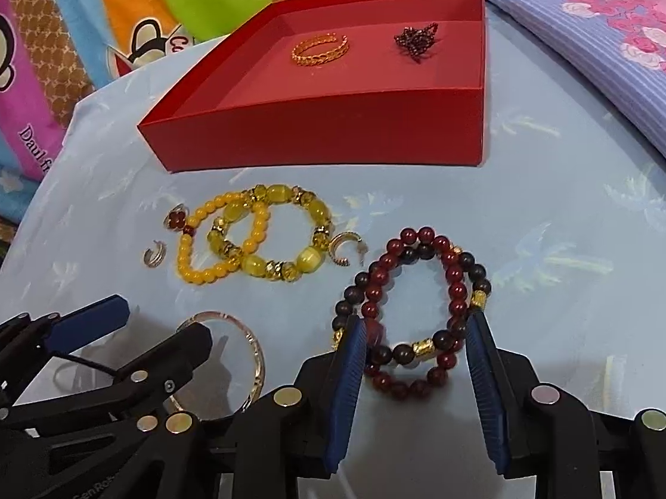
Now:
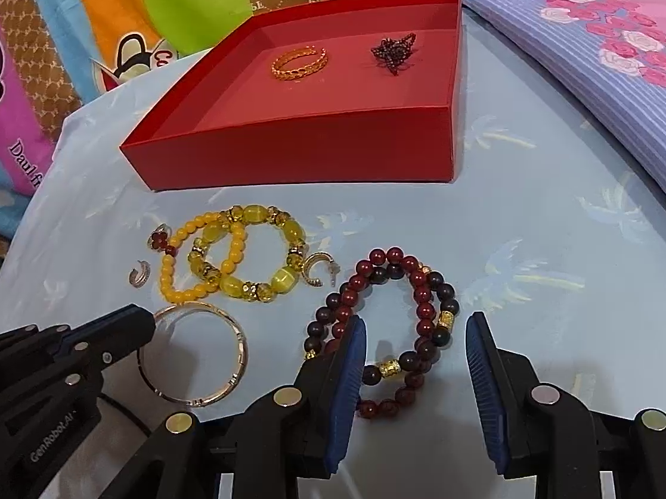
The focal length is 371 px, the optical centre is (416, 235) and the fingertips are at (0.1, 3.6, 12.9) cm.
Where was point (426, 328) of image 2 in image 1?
[458, 308]
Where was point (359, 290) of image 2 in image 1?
[390, 269]
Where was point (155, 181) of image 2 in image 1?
[173, 162]
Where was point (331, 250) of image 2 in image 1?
[359, 230]
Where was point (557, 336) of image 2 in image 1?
[585, 319]
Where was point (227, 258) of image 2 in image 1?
[249, 237]
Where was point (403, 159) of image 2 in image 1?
[433, 141]
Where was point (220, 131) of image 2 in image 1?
[243, 110]
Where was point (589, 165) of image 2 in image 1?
[613, 155]
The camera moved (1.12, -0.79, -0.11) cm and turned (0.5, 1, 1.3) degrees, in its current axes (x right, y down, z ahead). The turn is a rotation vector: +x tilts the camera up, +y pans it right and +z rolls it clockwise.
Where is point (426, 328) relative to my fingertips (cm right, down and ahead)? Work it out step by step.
In image 1: (458, 308)
Lens distortion: small
With the camera's turn undone = (458, 308) rotated by (-0.5, -1, -1.3) degrees = (453, 310)
Parallax in x = 453 − 426 = 27 px
Pixels from centre = 453 − 416 = 37 px
Depth = (focal length × move right − pixels from centre × move ahead) / parallax = (371 × 1.12 − 37 × (-0.11)) / 27 = (415.52 − (-4.07)) / 27 = 419.59 / 27 = 15.5 cm
Right of the camera = (x − centre x) × depth / focal length = (426 − 416) × 15.5 / 371 = 0.4 cm
Down from the camera = (y − centre y) × depth / focal length = (328 − 235) × 15.5 / 371 = 3.9 cm
Offset = (right, down, depth) − fingertips = (0.4, 3.9, 15.5) − (0.1, 3.6, 12.9) = (0.3, 0.3, 2.6) cm
If I closed now, would that point be between the fingertips? no
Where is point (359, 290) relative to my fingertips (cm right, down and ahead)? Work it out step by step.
In image 1: (390, 269)
Lens distortion: small
With the camera's turn undone = (390, 269) rotated by (-0.5, -1, -1.3) degrees = (384, 273)
Parallax in x = 384 − 359 = 25 px
Pixels from centre = 384 − 416 = -32 px
Depth = (focal length × move right − pixels from centre × move ahead) / parallax = (371 × 1.12 − (-32) × (-0.11)) / 25 = (415.52 − 3.52) / 25 = 412 / 25 = 16.5 cm
Right of the camera = (x − centre x) × depth / focal length = (359 − 416) × 16.5 / 371 = -2.5 cm
Down from the camera = (y − centre y) × depth / focal length = (290 − 235) × 16.5 / 371 = 2.4 cm
Offset = (right, down, depth) − fingertips = (-2.5, 2.4, 16.5) − (0.1, 3.6, 12.9) = (-2.6, -1.2, 3.6) cm
If I closed now, would that point be between the fingertips? no
